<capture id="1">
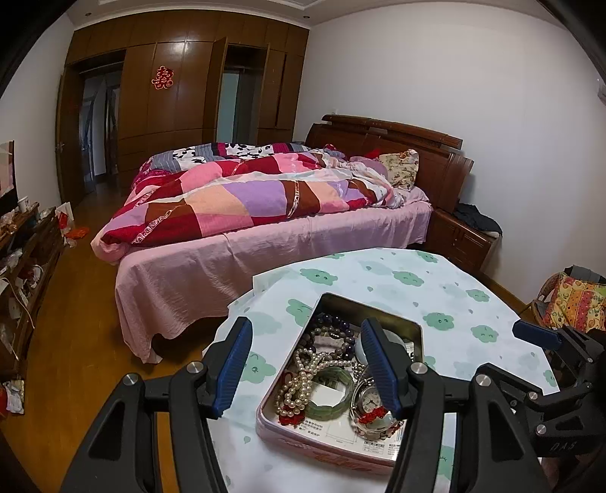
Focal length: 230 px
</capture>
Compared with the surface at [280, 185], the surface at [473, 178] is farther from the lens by 493 mm.
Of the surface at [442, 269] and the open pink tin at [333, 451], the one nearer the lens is the open pink tin at [333, 451].
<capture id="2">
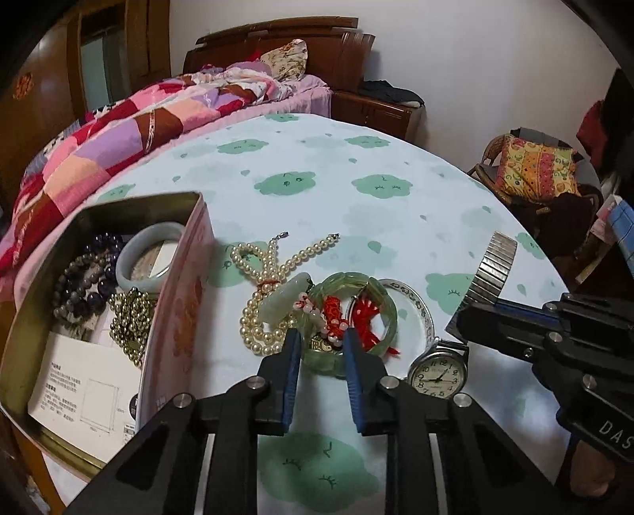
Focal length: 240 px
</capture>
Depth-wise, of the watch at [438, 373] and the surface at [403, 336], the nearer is the watch at [438, 373].
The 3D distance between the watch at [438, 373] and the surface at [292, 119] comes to 419 mm.
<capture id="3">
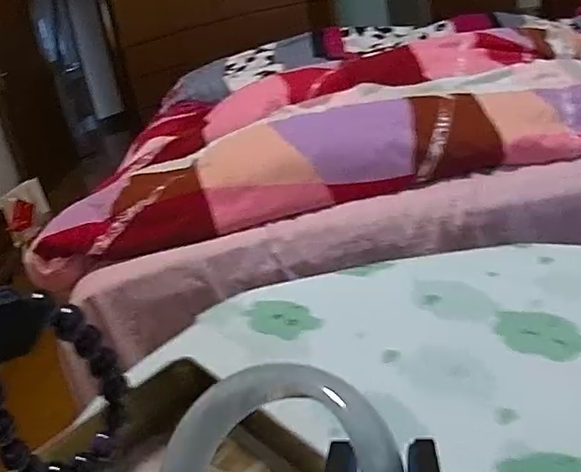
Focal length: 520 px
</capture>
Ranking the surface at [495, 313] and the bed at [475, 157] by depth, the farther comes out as the bed at [475, 157].
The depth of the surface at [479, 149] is 915 mm.
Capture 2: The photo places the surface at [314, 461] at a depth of 98 mm.
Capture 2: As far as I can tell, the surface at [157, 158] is 277 mm from the camera.
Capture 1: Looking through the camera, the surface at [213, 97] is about 2220 mm away.
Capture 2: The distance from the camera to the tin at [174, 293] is 112 mm.
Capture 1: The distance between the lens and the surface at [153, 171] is 1204 mm.
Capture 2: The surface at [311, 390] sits 124 mm from the camera.
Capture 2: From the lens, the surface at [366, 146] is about 314 mm away.
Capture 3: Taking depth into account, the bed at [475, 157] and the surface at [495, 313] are 646 mm apart.
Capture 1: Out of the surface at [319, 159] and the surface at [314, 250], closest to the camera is the surface at [314, 250].
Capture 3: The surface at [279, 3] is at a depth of 3034 mm.
